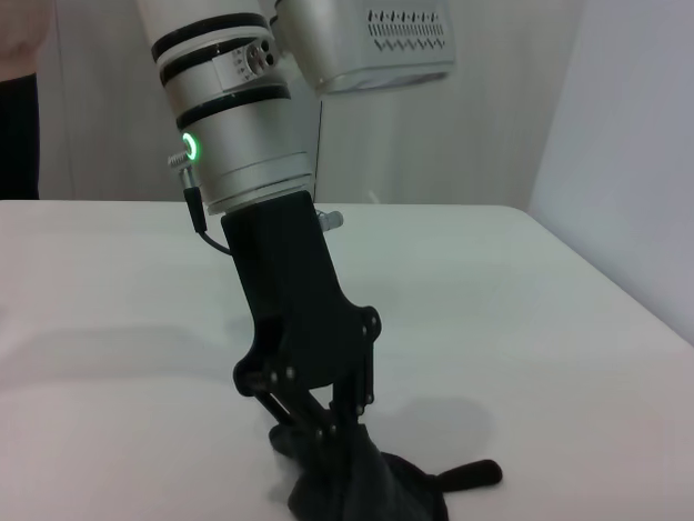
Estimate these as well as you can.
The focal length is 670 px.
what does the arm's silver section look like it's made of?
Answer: metal, probably aluminum
For this image, determine the depth of the rag at 368,493.
Answer: 319 millimeters
300 millimeters — is the spot at 501,257 closer than that to the camera? (yes/no)
Answer: no
Roughly how far is the rag at 368,493 from the spot at 501,257 in the actual scene?
Answer: 400 millimeters
Assess if the spot at 8,181 is at a larger distance from the camera than the spot at 93,344. (yes/no)
Answer: yes
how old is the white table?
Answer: Can't tell the table's age from a photo.
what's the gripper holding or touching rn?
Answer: a dark, soft-looking cloth item
